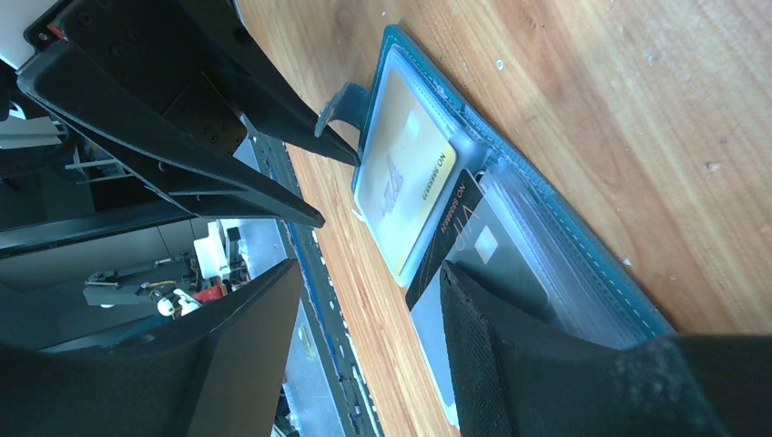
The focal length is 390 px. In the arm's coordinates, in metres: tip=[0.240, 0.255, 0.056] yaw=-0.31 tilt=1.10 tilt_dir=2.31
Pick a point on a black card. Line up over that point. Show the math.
Black card: at (467, 195)
Spot straight below the gripper: (430, 249)
Gap right in the picture ≈ 0.022 m
Gap up in the picture ≈ 0.031 m
Picture right, in the arm's axes = (cos(yaw), sin(yaw)) = (cos(-0.31), sin(-0.31)) = (0.952, -0.305)
Picture up, in the arm's axes = (-sin(yaw), cos(yaw)) = (0.305, 0.952)
Move = gap right × picture right + gap up × picture up = 0.022 × (0.952, -0.305) + 0.031 × (0.305, 0.952) = (0.030, 0.023) m
New position = tip + move = (0.240, 0.255) + (0.030, 0.023) = (0.270, 0.278) m
Length of the move = √(0.030² + 0.023²) = 0.038 m
Lined up to begin with (within 0.02 m)? 0.038 ≥ 0.02, so no
